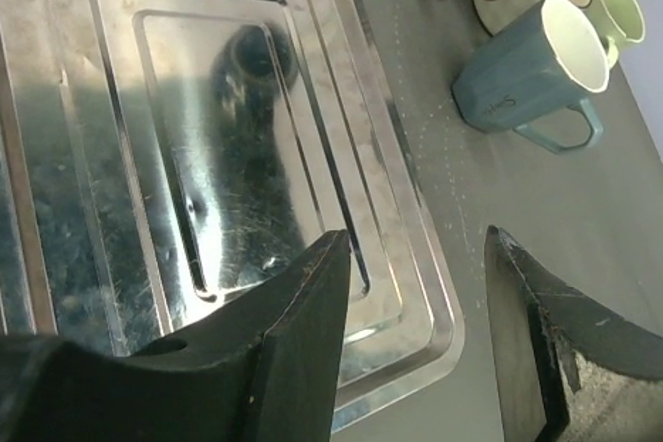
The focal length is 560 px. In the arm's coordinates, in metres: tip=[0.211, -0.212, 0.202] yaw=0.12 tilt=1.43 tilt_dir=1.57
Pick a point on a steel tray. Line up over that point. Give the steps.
Steel tray: at (376, 185)
Where the gripper would land: (182, 352)
Offset right in the picture ~ 0.110 m
Offset up in the picture ~ 0.130 m
Picture right, in the arm's axes = (cos(yaw), sin(yaw)) = (cos(0.12), sin(0.12)) = (0.993, 0.120)
Picture up, in the arm's axes = (-sin(yaw), cos(yaw)) = (-0.120, 0.993)
Move = offset right * picture right + offset up * picture up = 0.110 * (0.993, 0.120) + 0.130 * (-0.120, 0.993) = (0.094, 0.142) m
New position = tip + move = (0.211, -0.212) + (0.094, 0.142) = (0.305, -0.070) m
Length of the move = sqrt(0.094**2 + 0.142**2) = 0.170 m
Lined up before moving (within 0.02 m)? 0.170 >= 0.02, so no
